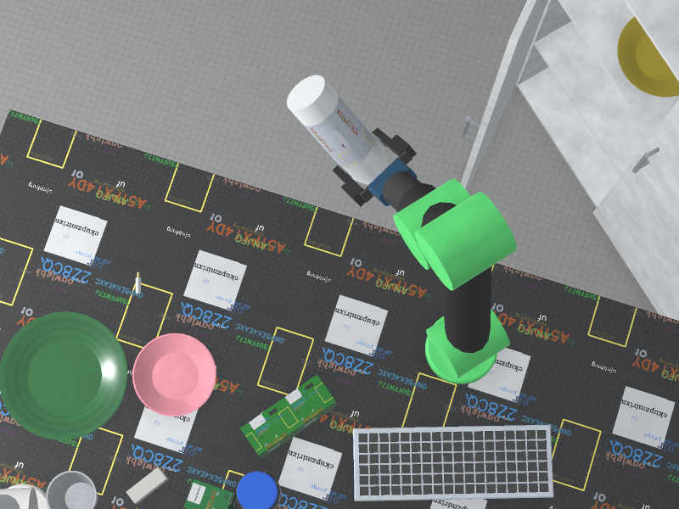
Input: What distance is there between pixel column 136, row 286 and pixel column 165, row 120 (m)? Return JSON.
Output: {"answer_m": 0.99}
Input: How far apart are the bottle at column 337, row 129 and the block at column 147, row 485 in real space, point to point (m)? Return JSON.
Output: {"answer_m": 0.73}
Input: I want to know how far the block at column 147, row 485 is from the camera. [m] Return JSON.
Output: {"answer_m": 2.69}
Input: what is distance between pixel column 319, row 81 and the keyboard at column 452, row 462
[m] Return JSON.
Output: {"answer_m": 0.74}
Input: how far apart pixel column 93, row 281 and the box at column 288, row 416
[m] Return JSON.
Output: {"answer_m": 0.46}
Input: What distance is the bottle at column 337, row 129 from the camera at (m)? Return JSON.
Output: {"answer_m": 2.49}
